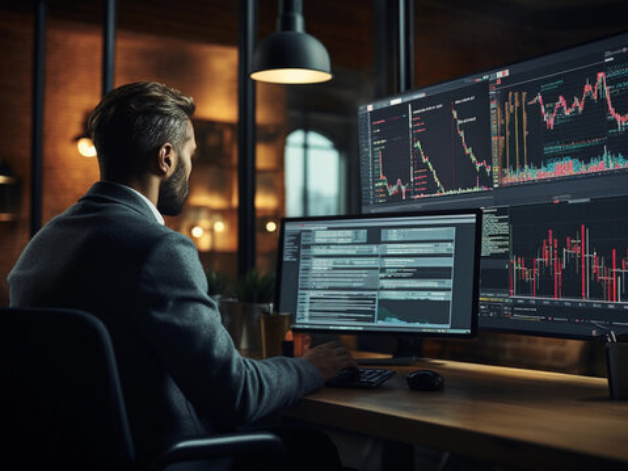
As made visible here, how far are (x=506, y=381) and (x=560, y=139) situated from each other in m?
0.64

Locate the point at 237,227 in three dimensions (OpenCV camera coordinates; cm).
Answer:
(-39, -4, 377)

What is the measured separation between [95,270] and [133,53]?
4.86m

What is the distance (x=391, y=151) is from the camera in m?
2.46

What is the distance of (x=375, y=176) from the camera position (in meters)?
2.54

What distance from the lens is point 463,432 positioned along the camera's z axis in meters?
1.24

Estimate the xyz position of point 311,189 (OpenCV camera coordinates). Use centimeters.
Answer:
(-2, -37, 589)

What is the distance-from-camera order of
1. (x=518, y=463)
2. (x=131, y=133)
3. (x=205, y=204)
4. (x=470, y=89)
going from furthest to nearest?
(x=205, y=204) > (x=470, y=89) > (x=131, y=133) > (x=518, y=463)

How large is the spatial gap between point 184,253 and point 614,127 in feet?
3.60

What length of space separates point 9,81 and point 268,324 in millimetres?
5634

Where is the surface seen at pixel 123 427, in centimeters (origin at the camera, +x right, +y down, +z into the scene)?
(-31, 31, 121)

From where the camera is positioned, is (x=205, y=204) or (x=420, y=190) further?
(x=205, y=204)

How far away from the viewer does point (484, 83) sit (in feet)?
6.96

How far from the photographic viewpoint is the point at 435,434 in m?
1.29

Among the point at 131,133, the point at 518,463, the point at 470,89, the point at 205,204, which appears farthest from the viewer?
the point at 205,204

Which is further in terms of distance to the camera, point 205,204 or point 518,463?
point 205,204

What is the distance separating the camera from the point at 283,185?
17.9ft

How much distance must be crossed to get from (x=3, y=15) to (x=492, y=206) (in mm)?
5617

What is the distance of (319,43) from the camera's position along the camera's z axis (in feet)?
8.41

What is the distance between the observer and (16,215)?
6881 millimetres

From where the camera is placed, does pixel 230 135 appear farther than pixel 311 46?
Yes

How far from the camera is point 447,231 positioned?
2.02m

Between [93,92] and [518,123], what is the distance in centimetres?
570
